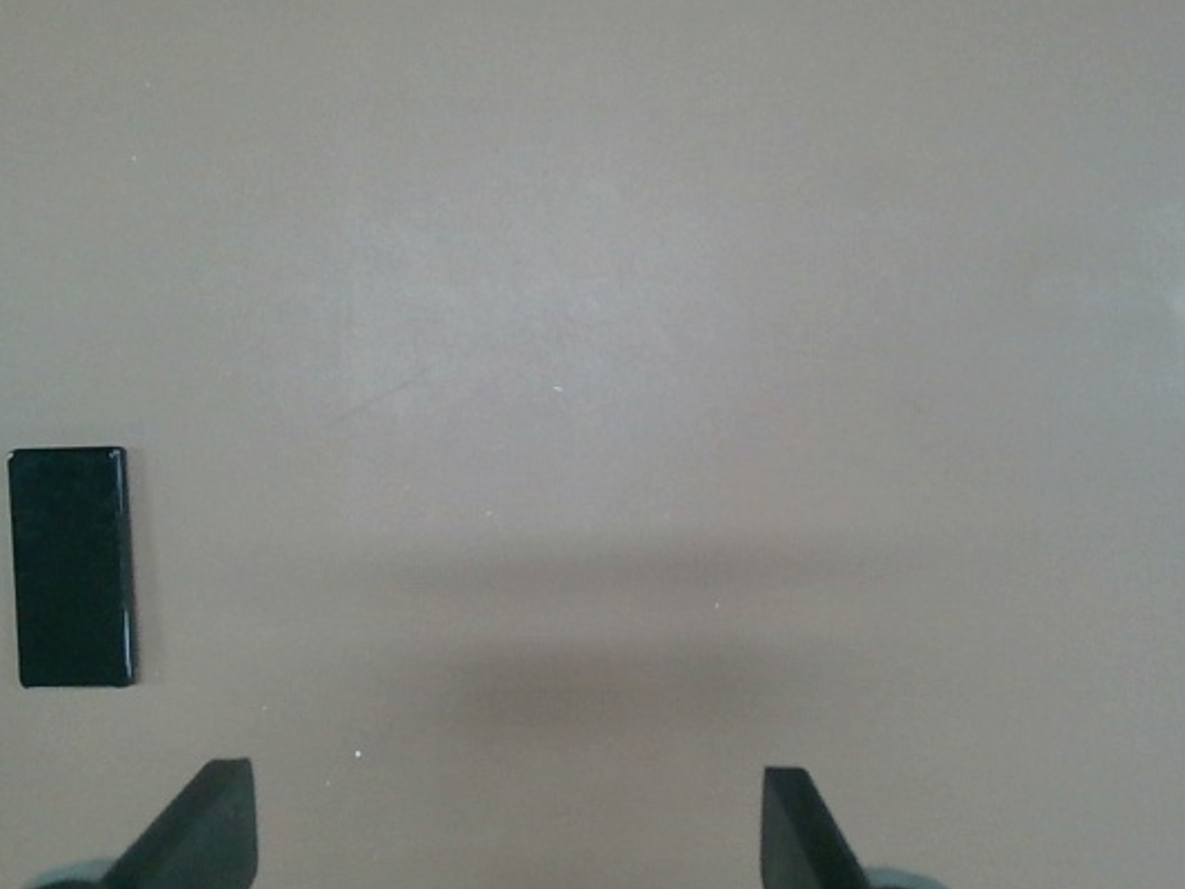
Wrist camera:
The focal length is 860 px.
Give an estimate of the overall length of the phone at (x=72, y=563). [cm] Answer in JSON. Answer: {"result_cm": 15.5}
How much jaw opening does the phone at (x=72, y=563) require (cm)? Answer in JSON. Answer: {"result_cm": 7.7}
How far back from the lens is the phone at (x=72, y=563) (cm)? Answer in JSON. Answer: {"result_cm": 55.4}
